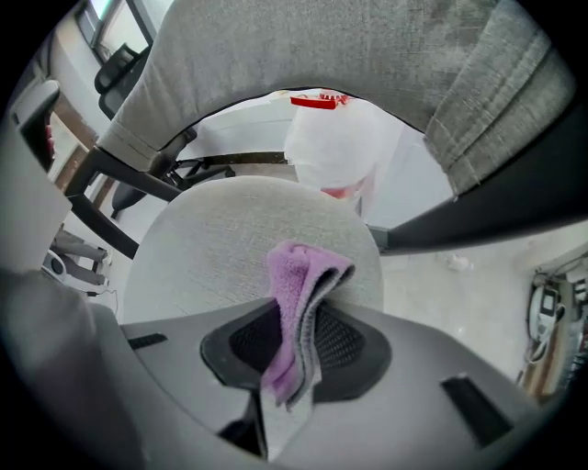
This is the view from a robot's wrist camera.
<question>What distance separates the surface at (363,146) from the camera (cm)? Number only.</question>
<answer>31.8</answer>
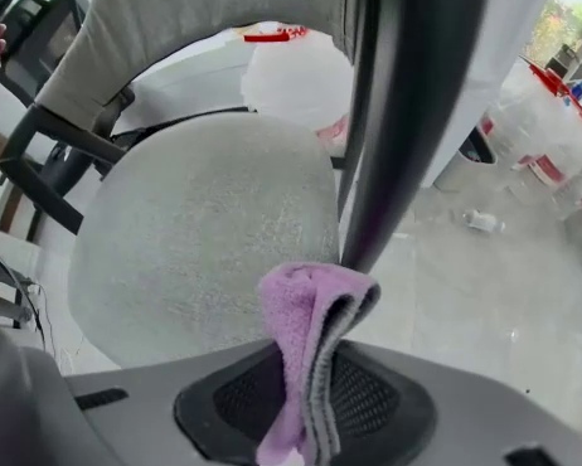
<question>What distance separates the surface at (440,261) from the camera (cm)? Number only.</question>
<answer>52.5</answer>
